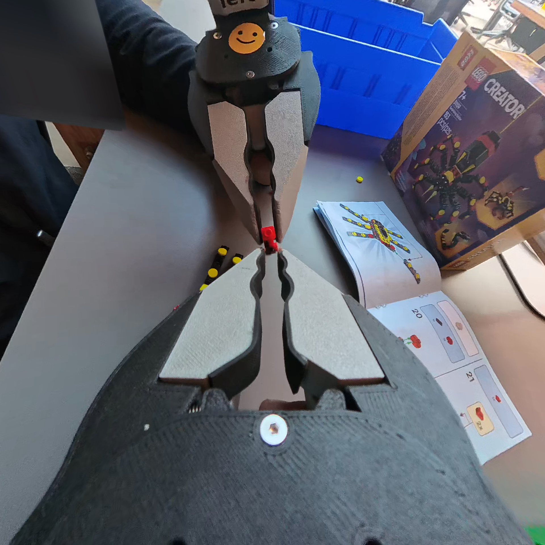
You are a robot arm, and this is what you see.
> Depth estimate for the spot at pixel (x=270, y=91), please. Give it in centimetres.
15.9 centimetres
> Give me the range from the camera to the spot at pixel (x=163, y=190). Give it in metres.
0.243 metres
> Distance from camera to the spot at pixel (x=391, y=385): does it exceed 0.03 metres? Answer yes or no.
yes
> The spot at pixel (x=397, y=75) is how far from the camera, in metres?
0.290 metres
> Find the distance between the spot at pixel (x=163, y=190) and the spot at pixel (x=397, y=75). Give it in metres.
0.322 metres
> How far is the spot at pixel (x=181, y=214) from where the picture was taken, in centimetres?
23.3 centimetres
